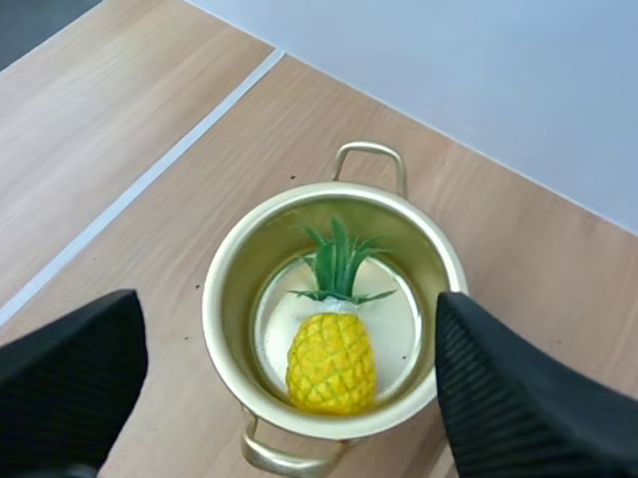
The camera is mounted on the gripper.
the pot at (251, 314) span across: 16.2 cm
farther one between the pot at (251, 314) and the pineapple at (332, 362): the pot
